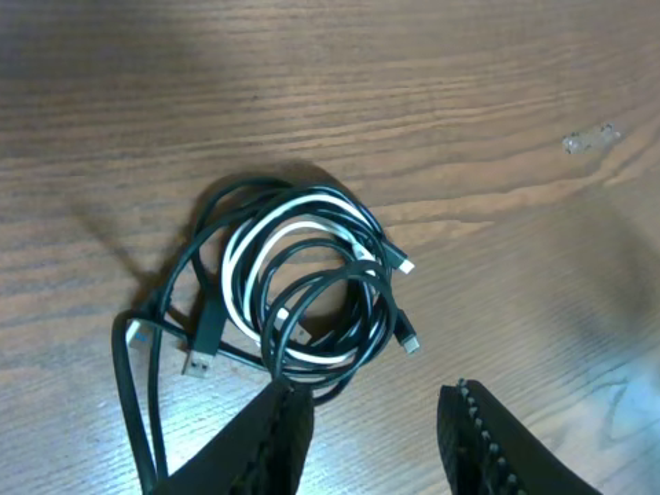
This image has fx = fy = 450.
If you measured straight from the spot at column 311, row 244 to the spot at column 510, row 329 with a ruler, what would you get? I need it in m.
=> 0.175m
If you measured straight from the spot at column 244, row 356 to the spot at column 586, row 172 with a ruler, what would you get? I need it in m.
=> 0.323m
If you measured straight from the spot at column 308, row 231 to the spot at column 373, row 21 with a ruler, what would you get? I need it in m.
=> 0.149m
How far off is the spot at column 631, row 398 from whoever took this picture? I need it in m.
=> 0.381m
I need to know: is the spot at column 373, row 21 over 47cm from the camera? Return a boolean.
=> False
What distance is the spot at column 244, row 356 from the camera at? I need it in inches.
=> 9.9in
